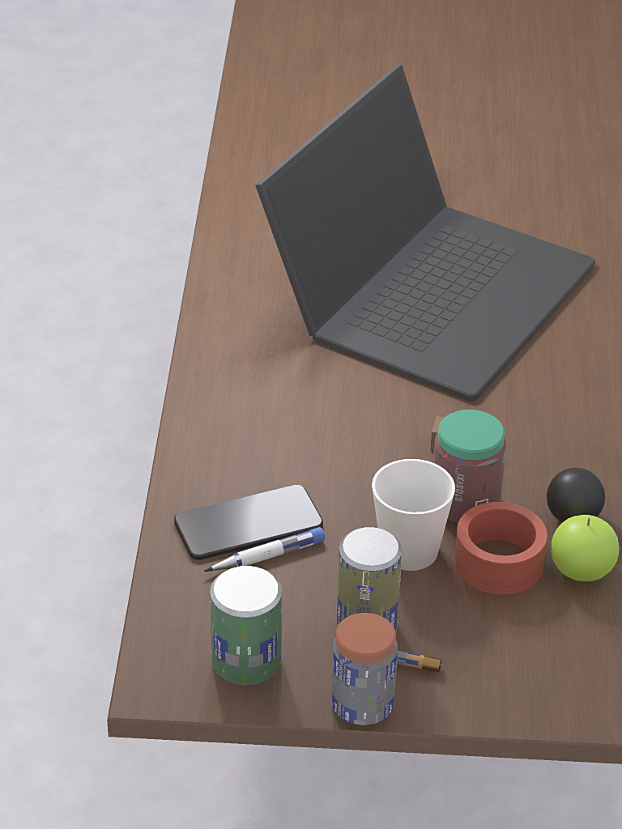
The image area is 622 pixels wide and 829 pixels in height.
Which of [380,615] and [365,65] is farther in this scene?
[365,65]

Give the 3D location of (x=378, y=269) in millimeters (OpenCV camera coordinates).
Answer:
(90, -193, 2692)

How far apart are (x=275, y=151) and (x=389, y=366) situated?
1.740ft

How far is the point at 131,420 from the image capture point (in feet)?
11.662

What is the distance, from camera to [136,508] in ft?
11.086

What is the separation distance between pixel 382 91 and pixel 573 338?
1.369 feet

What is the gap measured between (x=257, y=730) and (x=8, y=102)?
255.3cm

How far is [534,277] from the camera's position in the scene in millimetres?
2688

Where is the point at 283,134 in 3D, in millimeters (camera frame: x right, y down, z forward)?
(-41, -410, 2974)

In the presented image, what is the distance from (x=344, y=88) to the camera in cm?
307.7

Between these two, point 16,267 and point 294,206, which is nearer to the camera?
point 294,206

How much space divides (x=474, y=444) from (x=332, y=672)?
33.7 cm

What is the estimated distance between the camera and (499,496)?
2.328 meters

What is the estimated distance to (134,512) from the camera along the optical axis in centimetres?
337.1

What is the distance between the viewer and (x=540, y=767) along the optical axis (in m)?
2.962

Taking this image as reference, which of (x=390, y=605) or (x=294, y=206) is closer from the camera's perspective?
(x=390, y=605)

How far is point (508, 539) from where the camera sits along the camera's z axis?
2.310 m
